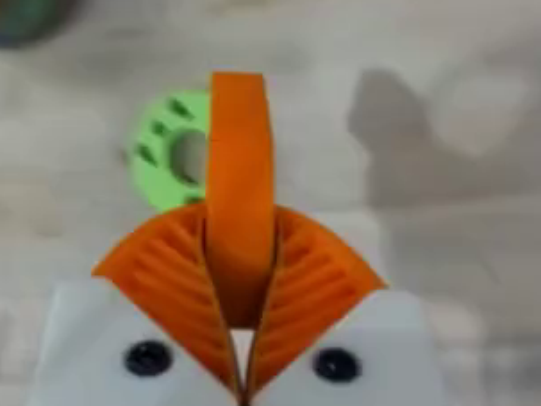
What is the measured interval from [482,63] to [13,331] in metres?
0.394

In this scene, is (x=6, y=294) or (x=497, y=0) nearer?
(x=497, y=0)

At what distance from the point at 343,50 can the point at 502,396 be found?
238 millimetres

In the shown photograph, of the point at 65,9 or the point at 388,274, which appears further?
the point at 65,9

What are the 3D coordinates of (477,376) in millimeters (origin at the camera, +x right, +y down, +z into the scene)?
(128, 108, 420)

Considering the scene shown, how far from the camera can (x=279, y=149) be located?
44.0cm

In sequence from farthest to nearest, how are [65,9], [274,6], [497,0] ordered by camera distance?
[65,9], [274,6], [497,0]

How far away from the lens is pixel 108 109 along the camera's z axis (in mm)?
470

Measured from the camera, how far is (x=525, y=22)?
39.7cm

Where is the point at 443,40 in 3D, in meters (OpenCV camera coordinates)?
(0.106, -0.101, 0.409)

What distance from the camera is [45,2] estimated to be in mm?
436

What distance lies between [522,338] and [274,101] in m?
0.215

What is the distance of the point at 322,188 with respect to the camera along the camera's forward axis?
436mm

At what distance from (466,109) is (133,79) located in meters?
0.228

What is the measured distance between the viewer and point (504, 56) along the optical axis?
40.2cm

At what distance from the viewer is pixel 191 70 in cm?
45.1

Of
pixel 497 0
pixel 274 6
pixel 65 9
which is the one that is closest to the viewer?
pixel 497 0

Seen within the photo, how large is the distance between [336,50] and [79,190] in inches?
8.41

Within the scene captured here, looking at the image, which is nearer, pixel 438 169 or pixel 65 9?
pixel 438 169

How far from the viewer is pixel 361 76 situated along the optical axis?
42.3 centimetres

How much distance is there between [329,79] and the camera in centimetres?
42.8

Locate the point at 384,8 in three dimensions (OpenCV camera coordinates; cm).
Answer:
(7.2, -12.3, 41.6)

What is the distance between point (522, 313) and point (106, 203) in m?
0.290
